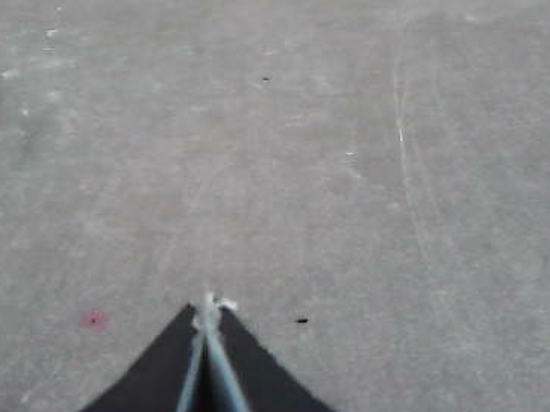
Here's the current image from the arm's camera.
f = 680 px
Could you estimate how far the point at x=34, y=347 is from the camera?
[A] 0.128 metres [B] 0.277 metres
[B] 0.277 metres
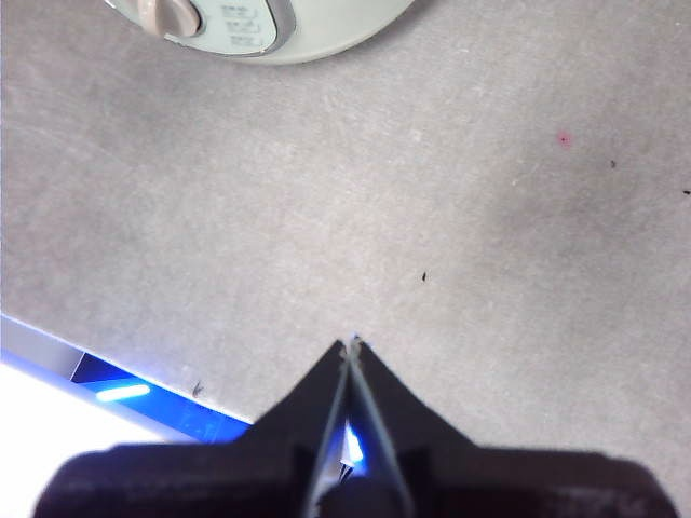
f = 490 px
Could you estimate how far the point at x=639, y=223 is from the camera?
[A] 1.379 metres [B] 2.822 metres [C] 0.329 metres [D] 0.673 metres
[C] 0.329 metres
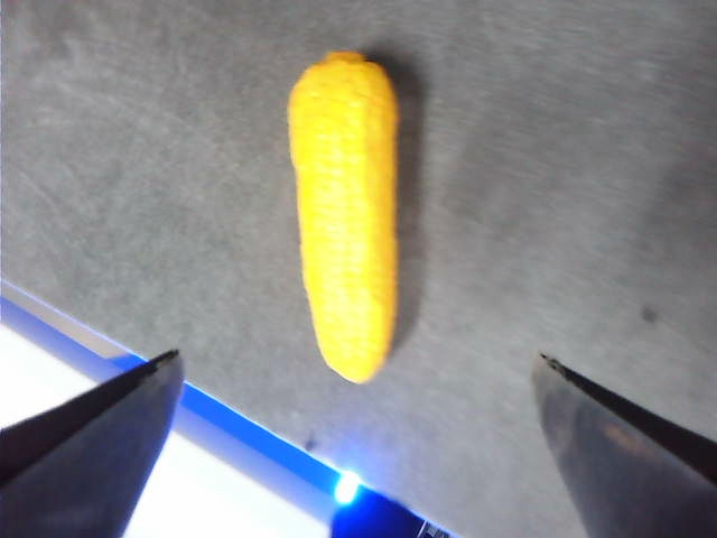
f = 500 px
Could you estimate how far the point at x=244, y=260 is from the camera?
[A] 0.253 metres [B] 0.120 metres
[A] 0.253 metres
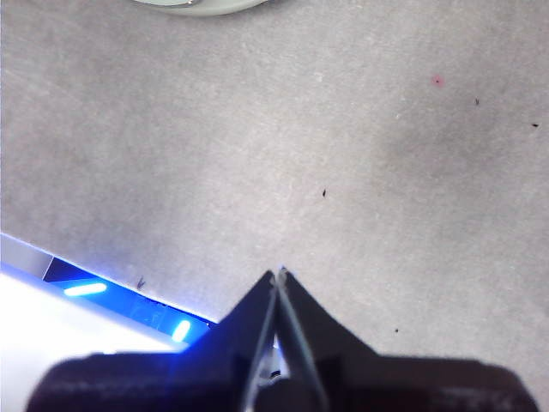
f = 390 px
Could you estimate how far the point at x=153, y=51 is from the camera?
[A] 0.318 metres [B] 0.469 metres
[A] 0.318 metres
